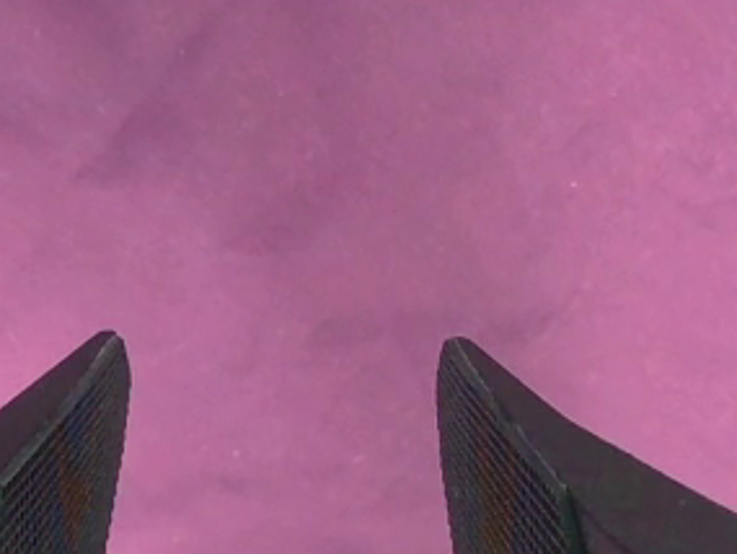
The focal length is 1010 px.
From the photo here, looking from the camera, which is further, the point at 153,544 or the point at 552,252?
the point at 153,544

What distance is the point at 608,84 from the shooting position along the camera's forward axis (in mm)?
249

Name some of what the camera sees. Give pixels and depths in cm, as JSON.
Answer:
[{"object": "deep-purple cloth", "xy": [272, 60], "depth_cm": 23.4}]

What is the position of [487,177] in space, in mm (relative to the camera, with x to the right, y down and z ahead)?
(30, -25, 256)

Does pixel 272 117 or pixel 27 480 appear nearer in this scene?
pixel 27 480

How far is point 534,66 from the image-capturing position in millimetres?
244

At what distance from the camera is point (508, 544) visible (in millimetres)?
107

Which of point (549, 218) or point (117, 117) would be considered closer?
point (117, 117)

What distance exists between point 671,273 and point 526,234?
43 millimetres

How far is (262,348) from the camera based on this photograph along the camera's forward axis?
27.0 cm

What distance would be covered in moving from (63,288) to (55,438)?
15.8cm

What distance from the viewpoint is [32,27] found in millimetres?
223

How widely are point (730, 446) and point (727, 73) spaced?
115mm

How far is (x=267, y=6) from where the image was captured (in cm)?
22.8

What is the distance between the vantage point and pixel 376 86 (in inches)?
9.49

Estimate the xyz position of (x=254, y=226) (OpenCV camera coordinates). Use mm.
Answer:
(-29, -13, 253)

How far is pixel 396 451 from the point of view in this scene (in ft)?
0.958

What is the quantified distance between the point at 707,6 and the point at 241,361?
14.7cm
